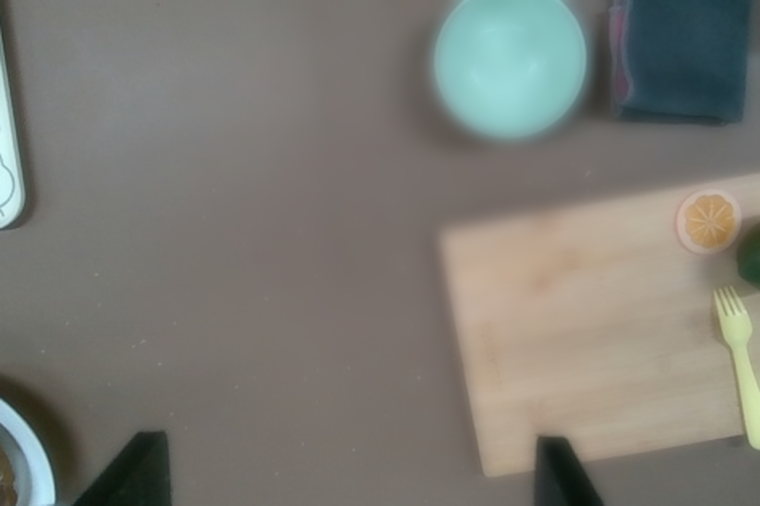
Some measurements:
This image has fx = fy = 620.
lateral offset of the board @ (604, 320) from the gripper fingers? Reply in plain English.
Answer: My estimate is 202 millimetres to the right.
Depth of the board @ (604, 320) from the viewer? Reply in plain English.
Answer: 562 millimetres or so.
